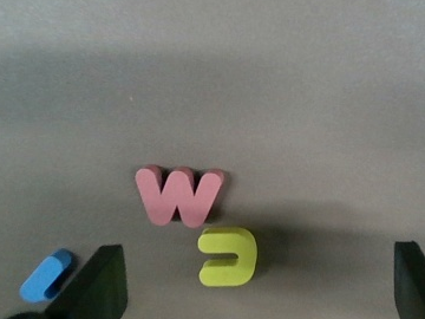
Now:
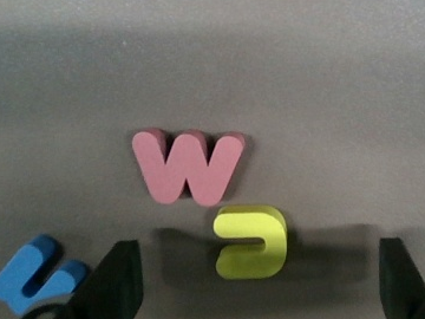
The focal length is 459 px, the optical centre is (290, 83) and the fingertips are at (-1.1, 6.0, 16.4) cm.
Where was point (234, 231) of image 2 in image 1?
[214, 248]
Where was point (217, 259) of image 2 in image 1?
[200, 269]
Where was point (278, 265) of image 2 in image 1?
[248, 275]
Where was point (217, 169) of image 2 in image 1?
[202, 199]
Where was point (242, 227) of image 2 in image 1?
[220, 245]
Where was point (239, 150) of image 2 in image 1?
[218, 184]
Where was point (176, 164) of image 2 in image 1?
[169, 195]
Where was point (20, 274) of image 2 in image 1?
[43, 281]
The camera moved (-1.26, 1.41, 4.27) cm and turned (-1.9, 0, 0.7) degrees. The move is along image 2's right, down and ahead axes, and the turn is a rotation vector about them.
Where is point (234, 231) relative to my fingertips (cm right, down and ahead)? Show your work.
Match in image 1: (214, 248)
Lens distortion: small
With the camera's turn undone = (214, 248) rotated by (1.9, 0, -0.7) degrees = (217, 232)
Parallax in x = 217 - 234 = -17 px
Pixels from centre = 217 - 290 = -73 px
Depth = (focal length * move right - pixels from centre * move ahead) / parallax = (459 * (-1.26) - (-73) * 4.27) / (-17) = (-578.34 - (-311.71)) / (-17) = -266.63 / (-17) = 15.7 cm
Right of the camera = (x - centre x) * depth / focal length = (234 - 290) * 15.7 / 459 = -1.9 cm
Down from the camera = (y - centre y) * depth / focal length = (231 - 83) * 15.7 / 459 = 5.1 cm
From the fingertips = (right, down, depth) - fingertips = (-1.9, 5.1, 15.7) - (-1.1, 6.0, 16.4) = (-0.8, -0.9, -0.7) cm
Would the fingertips close on that exact spot? yes
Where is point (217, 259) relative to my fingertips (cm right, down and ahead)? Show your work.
Match in image 1: (200, 269)
Lens distortion: small
With the camera's turn undone = (200, 269) rotated by (1.9, 0, -0.7) degrees = (203, 253)
Parallax in x = 203 - 217 = -14 px
Pixels from centre = 203 - 290 = -87 px
Depth = (focal length * move right - pixels from centre * move ahead) / parallax = (459 * (-1.26) - (-87) * 4.27) / (-14) = (-578.34 - (-371.49)) / (-14) = -206.85 / (-14) = 14.8 cm
Right of the camera = (x - centre x) * depth / focal length = (217 - 290) * 14.8 / 459 = -2.4 cm
Down from the camera = (y - centre y) * depth / focal length = (259 - 83) * 14.8 / 459 = 5.7 cm
From the fingertips = (right, down, depth) - fingertips = (-2.4, 5.7, 14.8) - (-1.1, 6.0, 16.4) = (-1.3, -0.3, -1.6) cm
Would the fingertips close on that exact spot? yes
